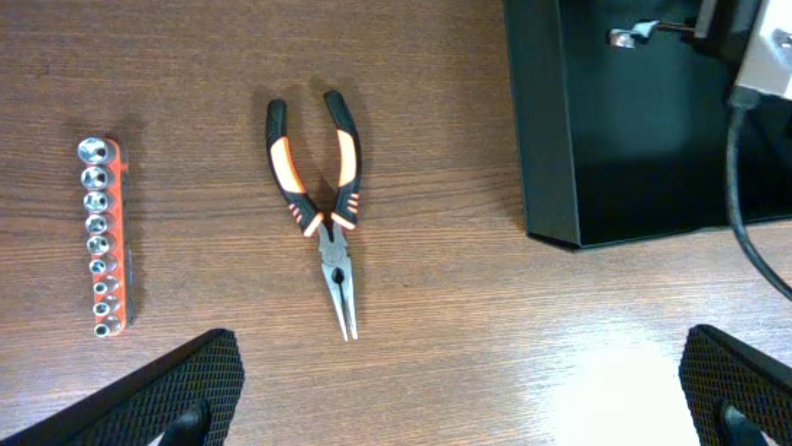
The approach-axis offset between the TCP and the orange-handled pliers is 19.0 cm.
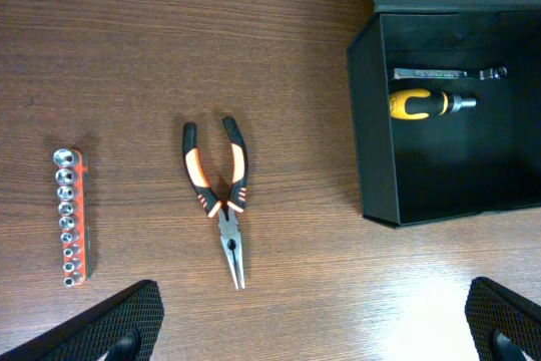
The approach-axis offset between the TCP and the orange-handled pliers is 18.9 cm.
